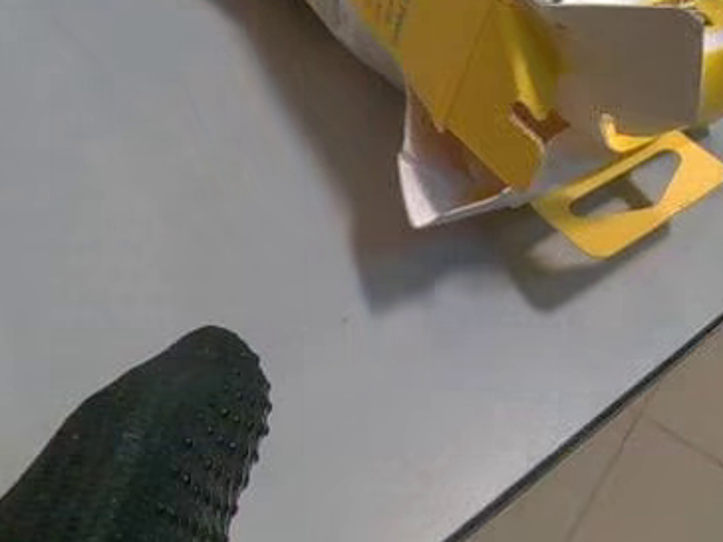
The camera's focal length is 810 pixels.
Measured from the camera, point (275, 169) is 7.8 in away.
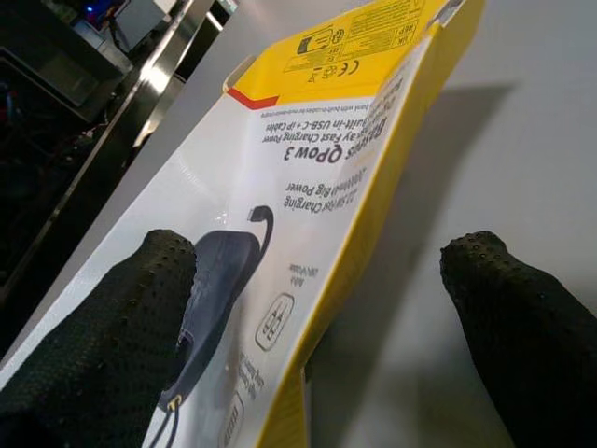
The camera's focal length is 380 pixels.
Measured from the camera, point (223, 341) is 4.6 in away.
